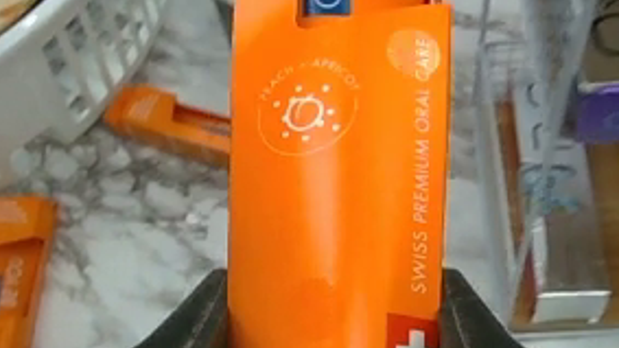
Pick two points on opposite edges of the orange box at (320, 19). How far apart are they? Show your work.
Physical span ≈ 3.4 cm
Edges: (238, 18), (450, 22)
Apparent span = √((450 − 238)² + (22 − 18)²) = 212 px
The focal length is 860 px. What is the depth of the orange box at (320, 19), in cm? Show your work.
Distance = focal length × physical span ÷ apparent span = 860 × 3.4 ÷ 212 = 13.8 cm
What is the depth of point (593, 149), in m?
0.655
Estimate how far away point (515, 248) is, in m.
0.592
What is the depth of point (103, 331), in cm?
60.7
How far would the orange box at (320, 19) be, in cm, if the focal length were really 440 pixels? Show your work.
Distance = focal length × physical span ÷ apparent span = 440 × 3.4 ÷ 212 = 7.1 cm
